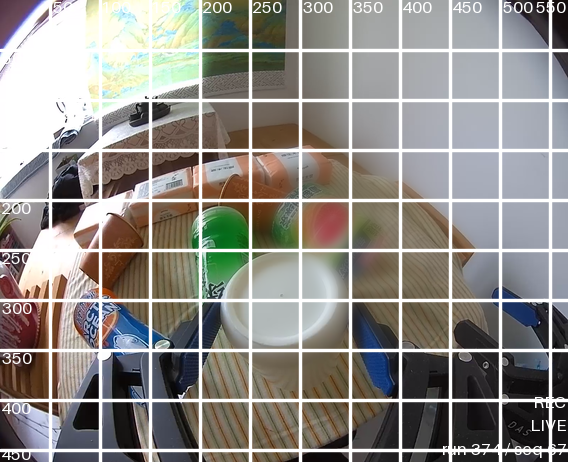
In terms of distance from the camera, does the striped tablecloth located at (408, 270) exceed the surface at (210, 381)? yes
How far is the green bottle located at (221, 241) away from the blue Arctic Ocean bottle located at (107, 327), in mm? 136 millimeters
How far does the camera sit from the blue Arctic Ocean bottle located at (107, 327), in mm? 127 millimeters
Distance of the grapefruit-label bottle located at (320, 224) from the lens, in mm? 200 millimeters
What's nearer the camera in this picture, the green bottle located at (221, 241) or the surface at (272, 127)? the green bottle located at (221, 241)
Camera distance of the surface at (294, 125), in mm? 1630 millimeters
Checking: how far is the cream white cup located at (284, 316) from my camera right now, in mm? 99 millimeters
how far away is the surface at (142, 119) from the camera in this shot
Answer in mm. 797 millimeters
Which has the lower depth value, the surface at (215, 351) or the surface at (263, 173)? the surface at (215, 351)
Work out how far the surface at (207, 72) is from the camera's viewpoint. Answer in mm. 1116 millimeters
